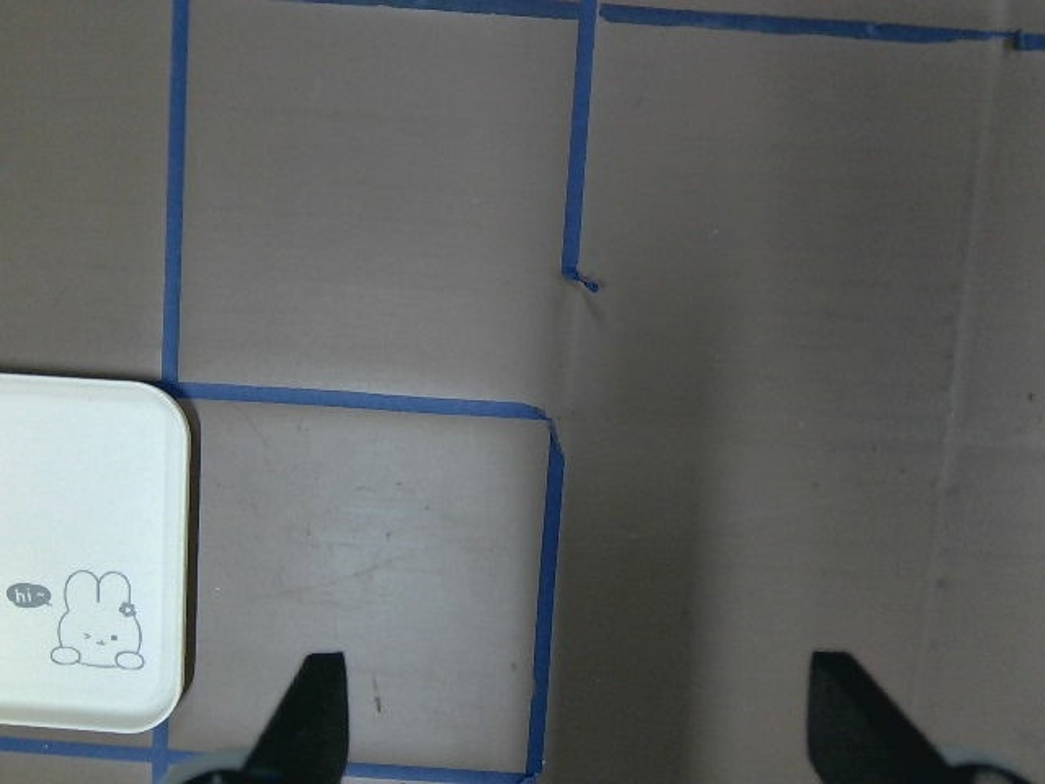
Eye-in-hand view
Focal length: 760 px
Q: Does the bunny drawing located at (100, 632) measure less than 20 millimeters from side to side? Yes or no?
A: No.
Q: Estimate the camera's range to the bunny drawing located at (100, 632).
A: 48.1 centimeters.
